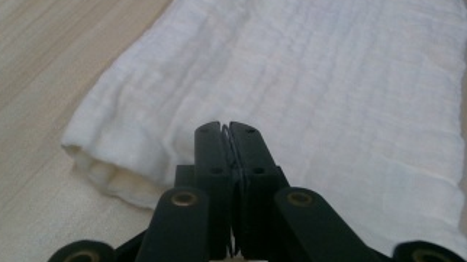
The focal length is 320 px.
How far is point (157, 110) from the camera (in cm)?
12.4
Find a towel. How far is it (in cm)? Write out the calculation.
Position in the image: (335, 64)
Edge pixels: (103, 73), (459, 106)
Apparent size = √((459 − 103)² + (106 − 73)²) = 358 px
Actual size ≈ 16.5 cm
Depth = focal length × actual size / apparent size = 320 × 16.5 / 358 = 14.7 cm
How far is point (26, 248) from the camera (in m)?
0.096
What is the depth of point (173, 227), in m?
0.061
